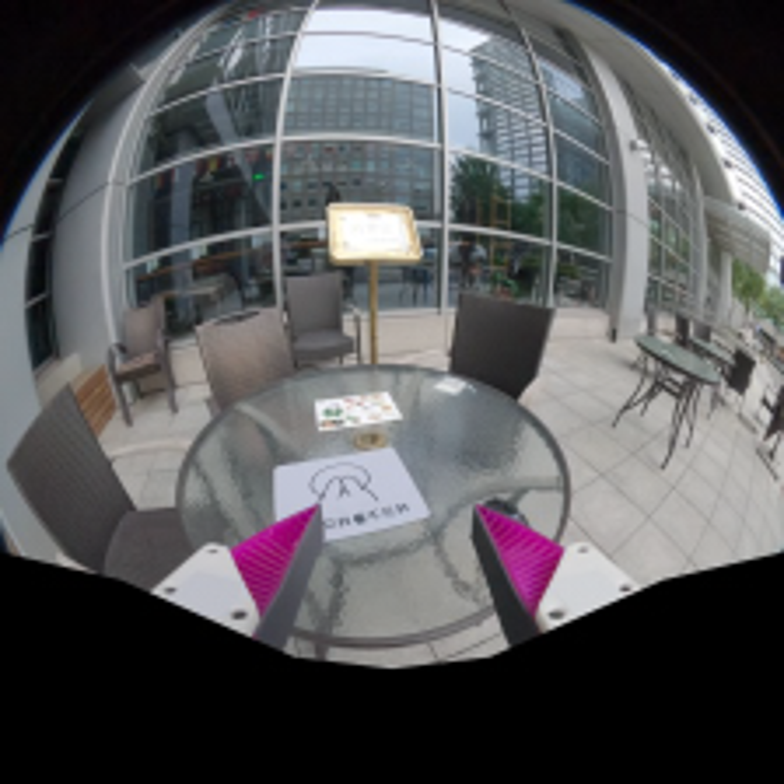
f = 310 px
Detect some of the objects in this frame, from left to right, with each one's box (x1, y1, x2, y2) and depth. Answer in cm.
brown wicker chair: [108, 298, 178, 427], 222.8 cm
outdoor metal table: [178, 364, 570, 658], 38.6 cm
brown wicker chair: [196, 308, 294, 413], 146.3 cm
small white card: [273, 448, 430, 542], 55.6 cm
brown wicker chair: [287, 273, 360, 364], 266.5 cm
colorful printed card: [315, 392, 402, 430], 82.3 cm
gold sign stand: [326, 203, 424, 448], 127.5 cm
small white card: [434, 378, 469, 396], 95.1 cm
brown wicker chair: [452, 294, 553, 399], 146.6 cm

